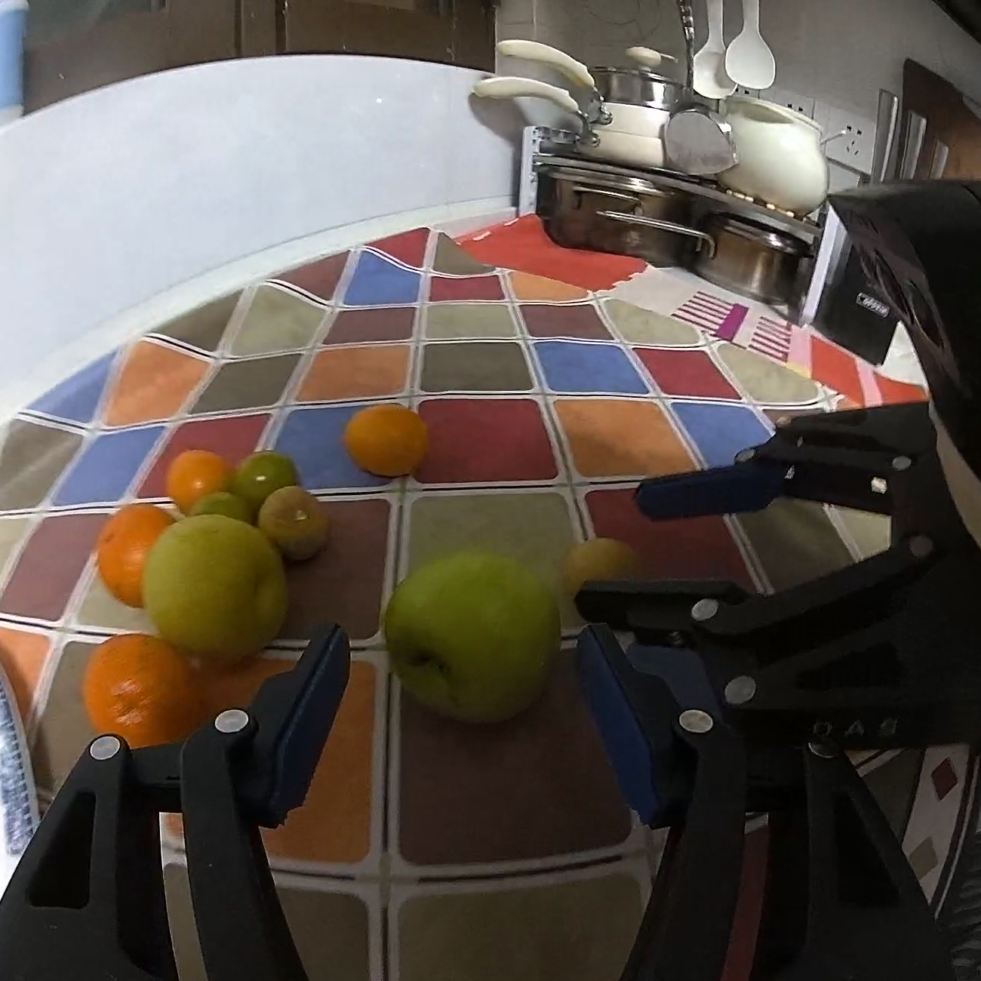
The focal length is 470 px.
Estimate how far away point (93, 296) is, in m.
0.230
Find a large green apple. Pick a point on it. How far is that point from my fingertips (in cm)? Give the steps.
Where the fingertips would meet: at (461, 633), depth ≈ 13.1 cm
Large green apple: at (474, 621), depth ≈ 10.9 cm
Ahead = object depth − fingertip depth = 10.9 − 13.1 = -2.2 cm
Right of the fingertips ≈ 0.3 cm
Down from the fingertips ≈ -0.9 cm
Straight-line distance = √(ahead² + right² + down²) = √((-2.2)² + 0.3² + (-0.9)²) = 2.4 cm
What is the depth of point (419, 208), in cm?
44.2
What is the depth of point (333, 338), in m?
0.320
